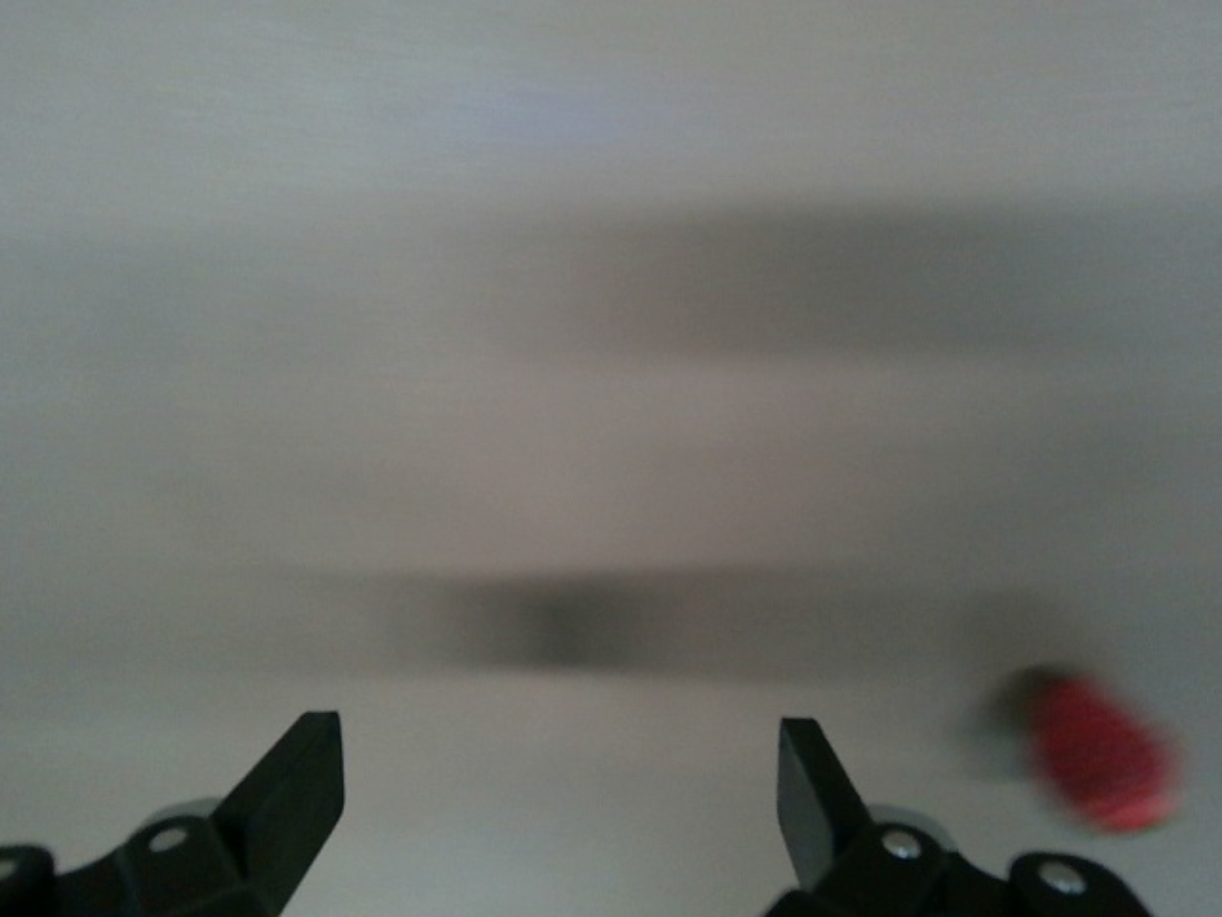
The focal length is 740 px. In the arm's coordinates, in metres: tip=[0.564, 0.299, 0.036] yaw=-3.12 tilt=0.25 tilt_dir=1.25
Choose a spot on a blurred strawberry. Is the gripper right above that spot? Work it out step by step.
Blurred strawberry: at (1100, 753)
Where the gripper would land: (586, 632)
Gap right in the picture ≈ 0.128 m
Gap up in the picture ≈ -0.017 m
Picture right, in the arm's axes = (cos(yaw), sin(yaw)) = (cos(-3.12), sin(-3.12)) = (-1.000, -0.022)
Picture up, in the arm's axes = (-sin(yaw), cos(yaw)) = (0.022, -1.000)
Move = gap right × picture right + gap up × picture up = 0.128 × (-1.000, -0.022) + (-0.017) × (0.022, -1.000) = (-0.128, 0.014) m
Goal = tip + move = (0.564, 0.299) + (-0.128, 0.014) = (0.436, 0.313) m
Length of the move = √((-0.128)² + 0.014²) = 0.129 m
Lined up (within 0.02 m)? 0.129 ≥ 0.02, so no
